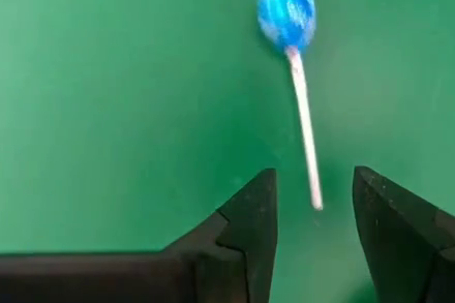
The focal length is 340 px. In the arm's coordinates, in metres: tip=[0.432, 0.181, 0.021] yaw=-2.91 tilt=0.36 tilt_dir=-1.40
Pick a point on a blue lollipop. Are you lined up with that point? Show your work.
Blue lollipop: at (285, 9)
Going straight down, the gripper lands at: (306, 181)
Gap right in the image ~ -0.009 m
Gap up in the image ~ 0.058 m
Image right, in the arm's axes = (cos(yaw), sin(yaw)) = (cos(-2.91), sin(-2.91)) = (-0.973, -0.230)
Image up, in the arm's axes = (-sin(yaw), cos(yaw)) = (0.230, -0.973)
Move = gap right * image right + gap up * image up = -0.009 * (-0.973, -0.230) + 0.058 * (0.230, -0.973) = (0.022, -0.054) m
Target = tip + move = (0.432, 0.181) + (0.022, -0.054) = (0.454, 0.127) m
Distance to move = sqrt(0.022**2 + (-0.054)**2) = 0.058 m
Lined up (within 0.02 m)? 0.058 >= 0.02, so no
